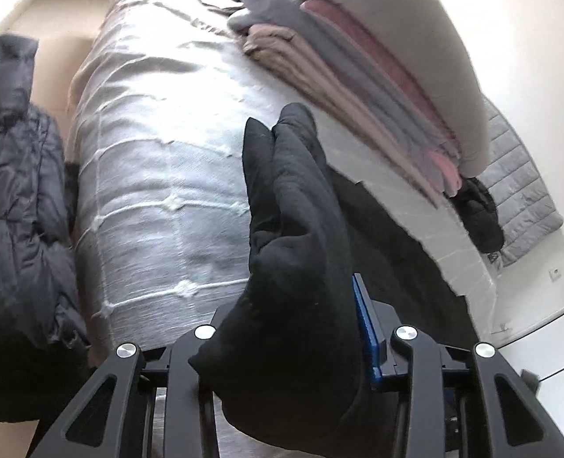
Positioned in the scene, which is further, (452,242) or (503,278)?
(503,278)

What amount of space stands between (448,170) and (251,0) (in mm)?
842

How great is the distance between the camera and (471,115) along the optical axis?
663 millimetres

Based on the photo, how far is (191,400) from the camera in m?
0.055

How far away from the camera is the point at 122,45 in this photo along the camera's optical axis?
291 millimetres

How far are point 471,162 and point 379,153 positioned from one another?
0.443 m

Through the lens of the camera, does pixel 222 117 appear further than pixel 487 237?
No

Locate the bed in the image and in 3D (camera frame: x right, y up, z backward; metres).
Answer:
(151,145), at (-0.126, 0.077, -0.232)

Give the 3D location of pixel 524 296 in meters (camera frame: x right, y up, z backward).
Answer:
(1.921, -0.586, -1.498)

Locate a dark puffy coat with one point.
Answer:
(1, 190)

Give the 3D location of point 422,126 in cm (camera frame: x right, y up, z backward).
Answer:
(43.9, 32.0, -73.3)

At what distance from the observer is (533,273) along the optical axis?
4.710 ft

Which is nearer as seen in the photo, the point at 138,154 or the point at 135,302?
the point at 135,302

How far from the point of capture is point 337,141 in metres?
0.590

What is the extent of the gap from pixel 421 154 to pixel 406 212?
281 mm

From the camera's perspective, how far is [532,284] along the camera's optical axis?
4.749 feet

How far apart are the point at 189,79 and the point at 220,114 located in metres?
0.077

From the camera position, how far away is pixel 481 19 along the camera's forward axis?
1.345 metres

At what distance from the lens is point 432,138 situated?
766 mm
